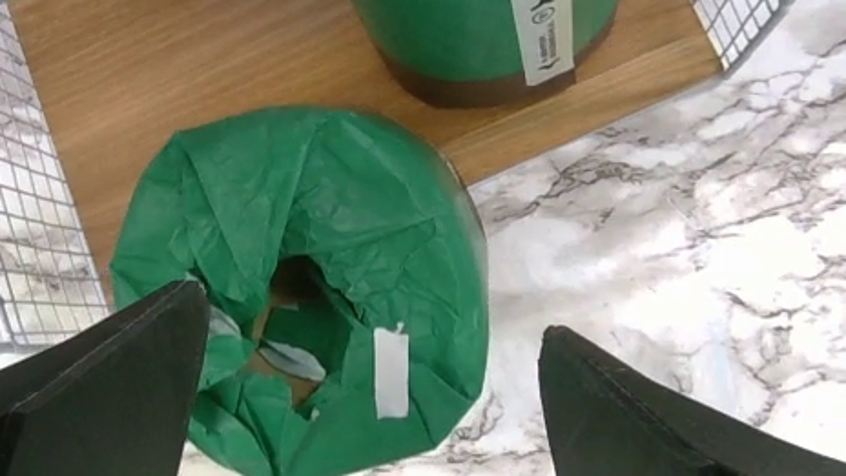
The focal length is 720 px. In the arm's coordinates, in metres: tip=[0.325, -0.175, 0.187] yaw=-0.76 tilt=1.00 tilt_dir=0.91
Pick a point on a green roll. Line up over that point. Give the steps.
Green roll: pixel (332, 190)
Spot straight below the gripper: (392, 342)
Gap right in the picture ~ -0.013 m
Gap up in the picture ~ 0.040 m
Picture right, in the arm's axes = (cos(yaw), sin(yaw)) = (cos(-0.76), sin(-0.76)) = (0.725, -0.689)
Picture up, in the arm's axes = (-sin(yaw), cos(yaw)) = (0.689, 0.725)
Move = gap right * picture right + gap up * picture up = -0.013 * (0.725, -0.689) + 0.040 * (0.689, 0.725) = (0.018, 0.038) m
Target = tip + move = (0.325, -0.175) + (0.018, 0.038) = (0.343, -0.137) m
Length of the move = sqrt(0.018**2 + 0.038**2) = 0.042 m
Lined up already (within 0.02 m)? 0.042 >= 0.02, so no
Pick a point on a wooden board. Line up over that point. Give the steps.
Wooden board: pixel (216, 13)
Spot straight below the gripper: (392, 342)
Gap right in the picture ~ -0.097 m
Gap up in the picture ~ 0.152 m
Picture right, in the arm's axes = (cos(yaw), sin(yaw)) = (cos(-0.76), sin(-0.76)) = (0.725, -0.689)
Picture up, in the arm's axes = (-sin(yaw), cos(yaw)) = (0.689, 0.725)
Move = gap right * picture right + gap up * picture up = -0.097 * (0.725, -0.689) + 0.152 * (0.689, 0.725) = (0.034, 0.177) m
Target = tip + move = (0.325, -0.175) + (0.034, 0.177) = (0.359, 0.002) m
Length of the move = sqrt(0.034**2 + 0.177**2) = 0.180 m
Lined up already (within 0.02 m)? 0.180 >= 0.02, so no
